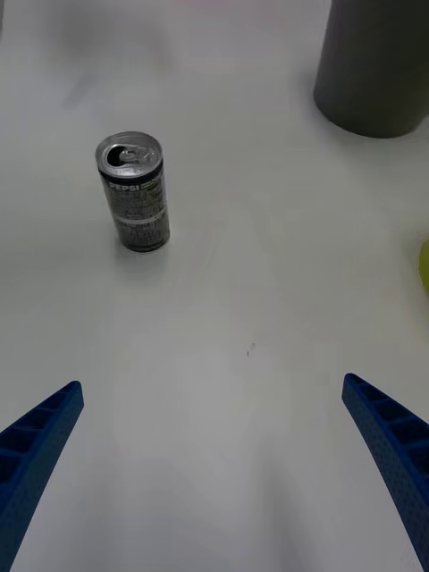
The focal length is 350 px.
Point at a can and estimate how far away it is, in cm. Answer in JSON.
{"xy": [131, 173], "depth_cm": 26.2}
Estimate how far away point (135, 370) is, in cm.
28.8
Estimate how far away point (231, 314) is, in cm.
31.9
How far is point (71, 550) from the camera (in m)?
0.23
